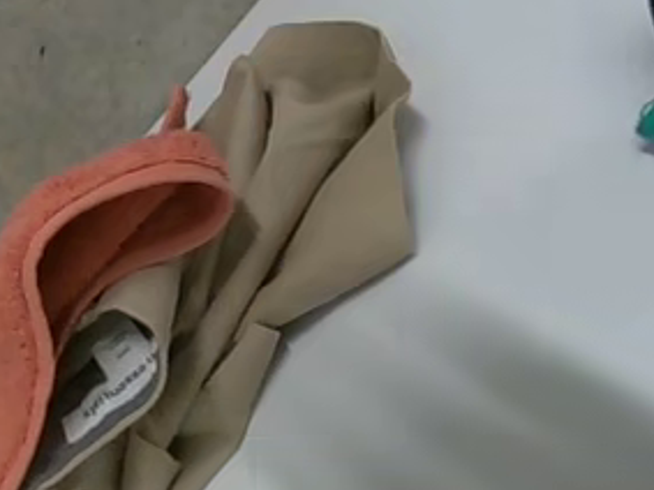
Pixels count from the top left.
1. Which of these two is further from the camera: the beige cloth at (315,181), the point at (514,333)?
the beige cloth at (315,181)
